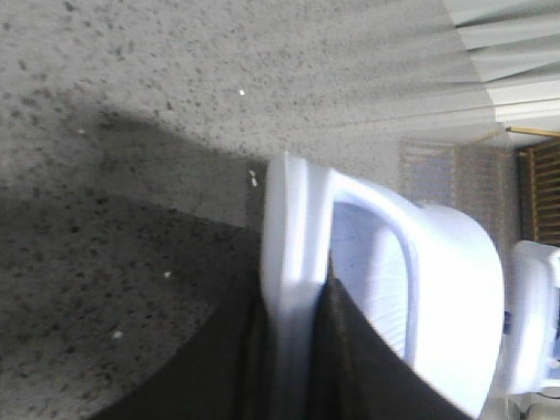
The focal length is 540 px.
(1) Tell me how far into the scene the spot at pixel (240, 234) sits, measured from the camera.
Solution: 9.3 inches
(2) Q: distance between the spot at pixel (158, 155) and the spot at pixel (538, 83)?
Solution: 37.7 inches
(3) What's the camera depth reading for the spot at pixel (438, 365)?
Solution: 6.9 inches
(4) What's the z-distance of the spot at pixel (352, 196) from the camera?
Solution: 5.9 inches
